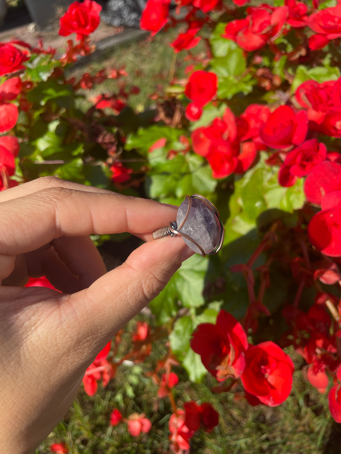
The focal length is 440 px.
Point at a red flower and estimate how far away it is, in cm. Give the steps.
Location: (221, 346)
Opposite edges: (218, 313), (228, 376)
Size in pixels = sqrt((228 - 218)**2 + (376 - 313)**2) = 64 px
Actual size ~ 5.1 cm
Depth = focal length * actual size / size in pixels = 440 * 5.1 / 64 = 35.1 cm
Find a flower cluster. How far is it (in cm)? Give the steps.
Location: (244, 360)
Opposite edges: (197, 327), (289, 392)
Size in pixels = sqrt((289 - 197)**2 + (392 - 327)**2) = 113 px
Actual size ~ 8.8 cm
Depth = focal length * actual size / size in pixels = 440 * 8.8 / 113 = 34.3 cm
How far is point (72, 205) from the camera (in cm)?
34.0
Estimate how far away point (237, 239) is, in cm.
46.1
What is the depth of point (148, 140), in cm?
53.0
